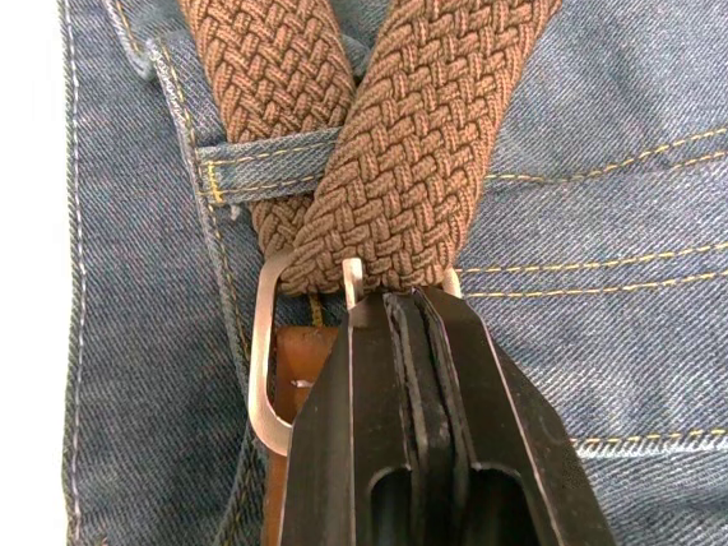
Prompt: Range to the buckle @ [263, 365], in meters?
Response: 0.089 meters.

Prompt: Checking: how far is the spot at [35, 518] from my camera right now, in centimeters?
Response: 9.7 centimeters.

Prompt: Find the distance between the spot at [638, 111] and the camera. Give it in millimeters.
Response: 123 millimeters.

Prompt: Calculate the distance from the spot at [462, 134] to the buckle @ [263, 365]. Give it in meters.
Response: 0.055 meters.

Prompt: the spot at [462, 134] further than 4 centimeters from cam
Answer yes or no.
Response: Yes.

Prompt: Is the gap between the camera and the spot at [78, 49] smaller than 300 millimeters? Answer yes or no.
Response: Yes.

